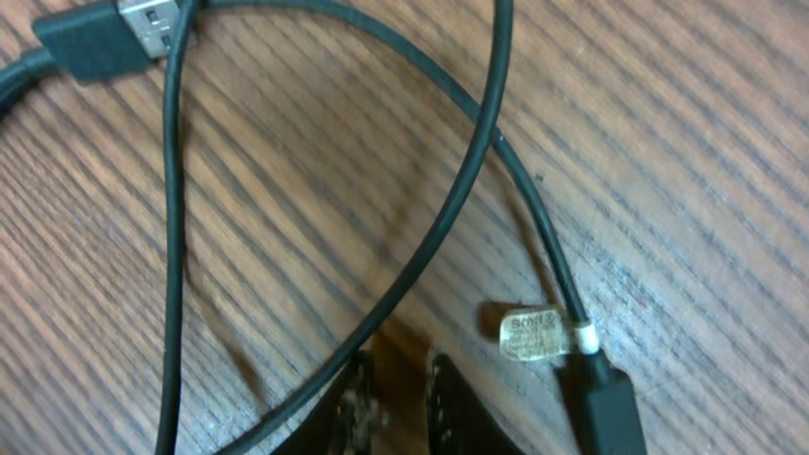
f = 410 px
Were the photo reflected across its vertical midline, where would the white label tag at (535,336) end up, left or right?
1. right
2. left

2

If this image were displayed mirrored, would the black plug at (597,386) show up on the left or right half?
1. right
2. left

2

